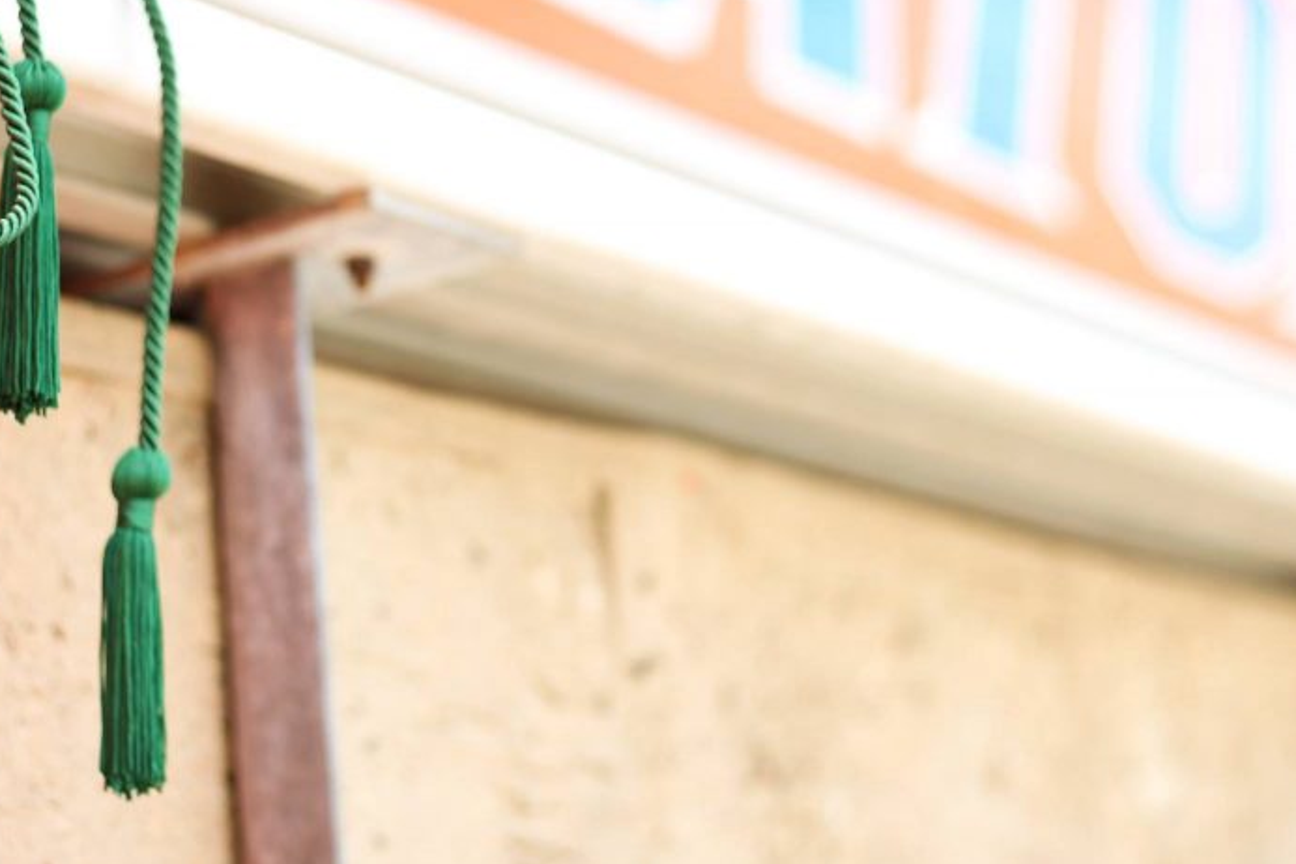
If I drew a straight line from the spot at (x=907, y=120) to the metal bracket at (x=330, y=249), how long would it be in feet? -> 1.3 feet
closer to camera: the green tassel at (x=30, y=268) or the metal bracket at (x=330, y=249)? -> The green tassel
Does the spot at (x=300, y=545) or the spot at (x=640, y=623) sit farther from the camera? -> The spot at (x=640, y=623)
